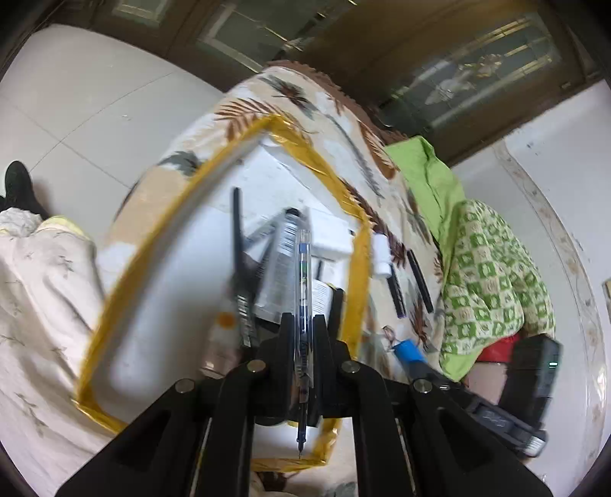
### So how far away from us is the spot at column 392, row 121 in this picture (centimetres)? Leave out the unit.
98.8

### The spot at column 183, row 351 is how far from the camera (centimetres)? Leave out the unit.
12.8

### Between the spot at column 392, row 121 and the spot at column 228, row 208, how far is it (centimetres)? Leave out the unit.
115.4

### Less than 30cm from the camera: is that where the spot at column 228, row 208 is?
yes

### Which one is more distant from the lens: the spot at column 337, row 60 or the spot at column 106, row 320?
spot at column 337, row 60

